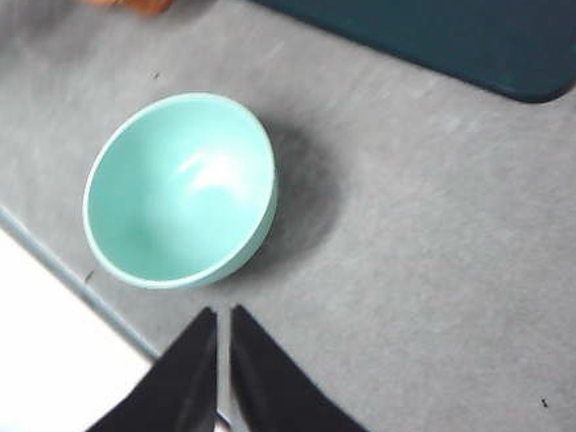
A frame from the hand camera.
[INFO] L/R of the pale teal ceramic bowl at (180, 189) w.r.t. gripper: Left
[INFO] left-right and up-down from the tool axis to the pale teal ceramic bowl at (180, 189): Left by 1.1 in; down by 3.0 in
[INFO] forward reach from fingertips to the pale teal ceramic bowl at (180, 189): 10.5 in
